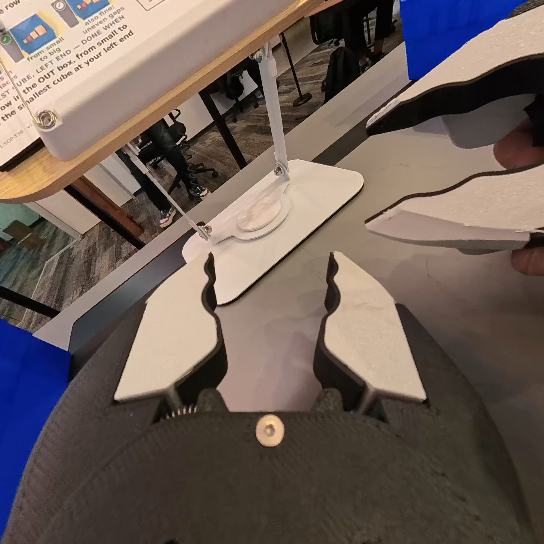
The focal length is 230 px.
Prompt: How far into the scene is the surface at column 268, row 372, counting from the camera in cm?
Response: ~17.5 cm.

Prompt: depth from camera for the surface at column 306, row 102
(in cm)
Response: ~269.9 cm.

Prompt: Tell me if the surface at column 540, row 23 is farther away than the surface at column 292, row 306.
Response: Nope.

Prompt: Say how far the surface at column 268, row 372 is from the surface at column 292, row 306. (in cm)
Response: ~5.7 cm.

Prompt: Which one is more distant from the lens: the surface at column 148, row 154 or the surface at column 428, row 278?
Response: The surface at column 148, row 154.

Prompt: Now find how far the surface at column 306, row 102 is from the surface at column 428, row 278. (in cm)
Response: ~325.1 cm.

Prompt: what is distance of the surface at column 530, row 279 to the camera
(in cm)
Response: ~13.9 cm.

Prompt: How distant is the surface at column 148, row 154 from the surface at column 540, row 23 in cm?
Response: ~256.1 cm.

